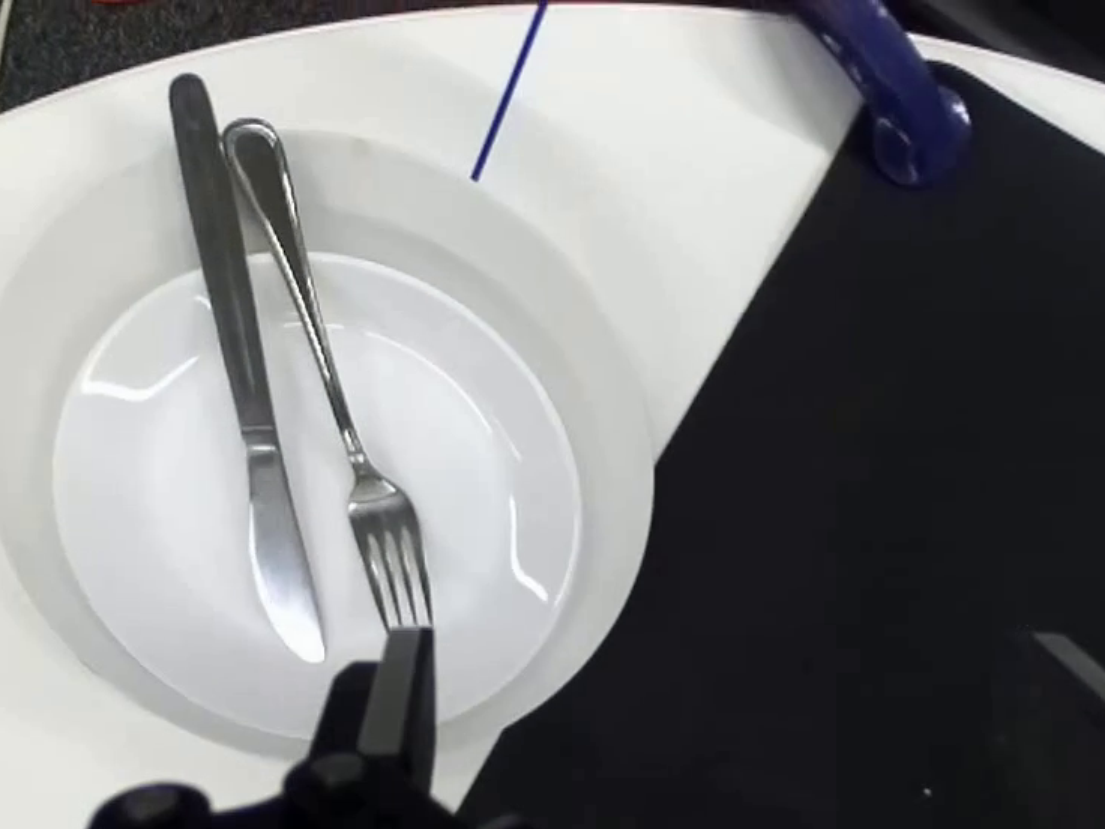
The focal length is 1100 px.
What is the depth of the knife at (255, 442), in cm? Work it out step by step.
Real size ≈ 20.6 cm
Endpoints: (182, 75), (299, 657)
Size in the image = √((299 − 182)² + (657 − 75)²) = 594 px
Depth = focal length × real size / size in the image = 1100 × 20.6 / 594 = 38.1 cm
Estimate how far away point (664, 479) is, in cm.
40.6
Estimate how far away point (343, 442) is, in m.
0.390
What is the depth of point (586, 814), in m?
0.470
